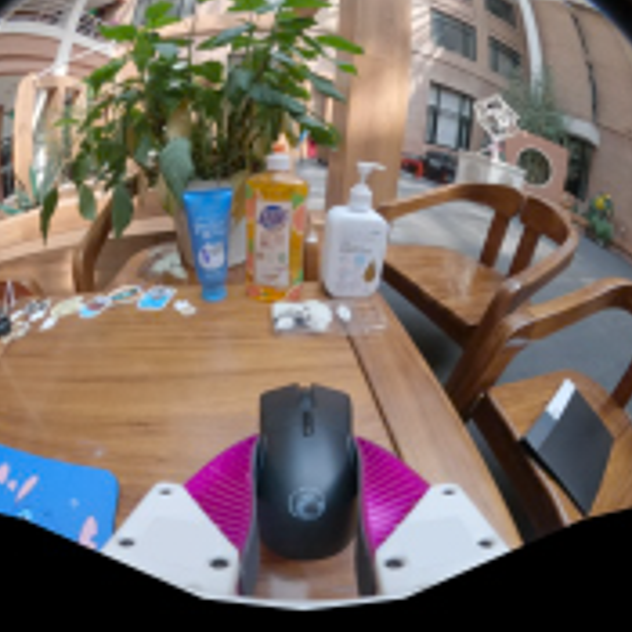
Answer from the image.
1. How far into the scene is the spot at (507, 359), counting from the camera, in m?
0.553 meters
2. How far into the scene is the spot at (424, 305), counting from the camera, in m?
0.913 meters
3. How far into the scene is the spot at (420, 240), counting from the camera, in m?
2.622 meters
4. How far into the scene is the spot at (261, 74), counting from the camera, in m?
0.658 meters
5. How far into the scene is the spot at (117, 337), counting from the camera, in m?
0.354 meters
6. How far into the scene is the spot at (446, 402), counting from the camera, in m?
0.313 meters
